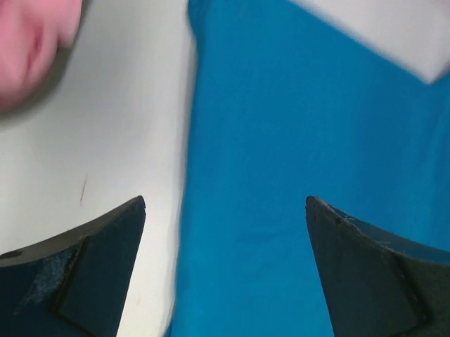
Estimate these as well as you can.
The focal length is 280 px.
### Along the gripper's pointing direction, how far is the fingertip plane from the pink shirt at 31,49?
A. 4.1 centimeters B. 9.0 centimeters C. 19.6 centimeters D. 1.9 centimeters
B

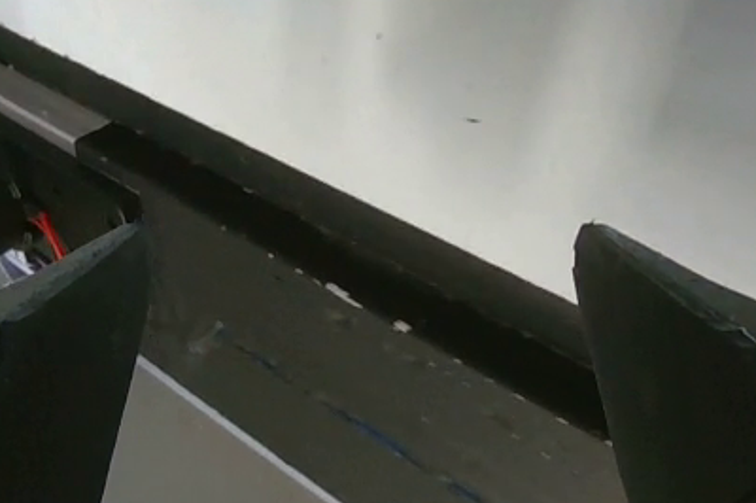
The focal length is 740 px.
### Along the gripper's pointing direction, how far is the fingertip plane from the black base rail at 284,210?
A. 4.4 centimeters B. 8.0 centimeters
B

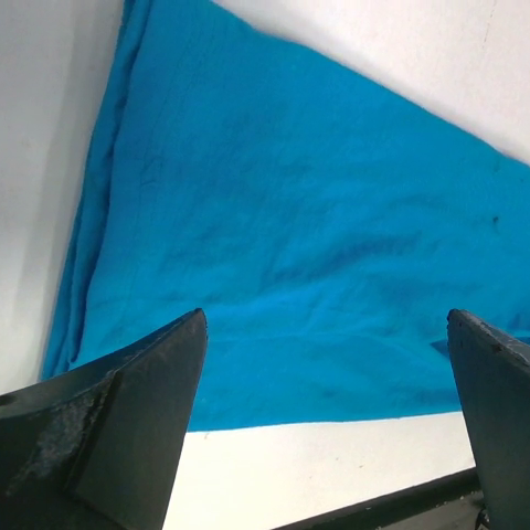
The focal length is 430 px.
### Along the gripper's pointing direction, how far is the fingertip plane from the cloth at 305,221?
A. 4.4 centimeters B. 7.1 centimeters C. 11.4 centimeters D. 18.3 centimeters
B

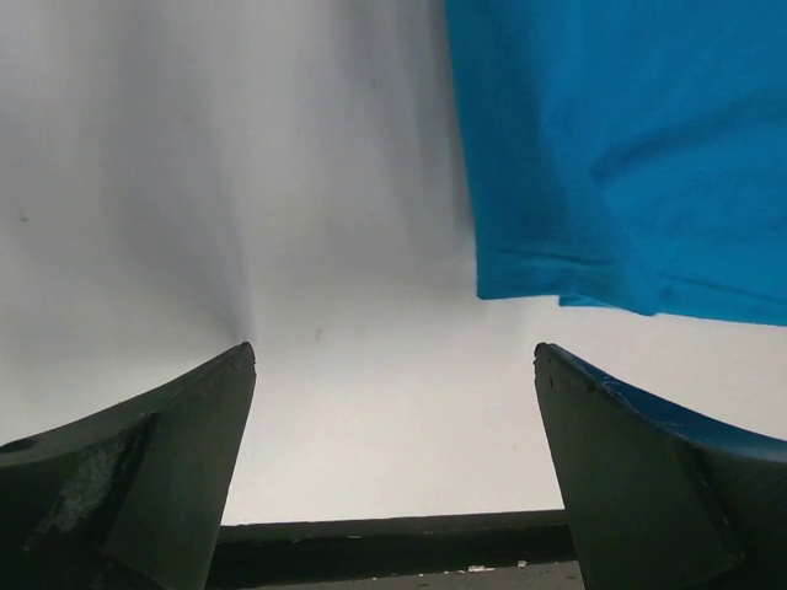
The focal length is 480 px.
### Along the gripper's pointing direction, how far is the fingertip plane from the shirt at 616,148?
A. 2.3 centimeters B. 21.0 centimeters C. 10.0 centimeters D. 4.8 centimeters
D

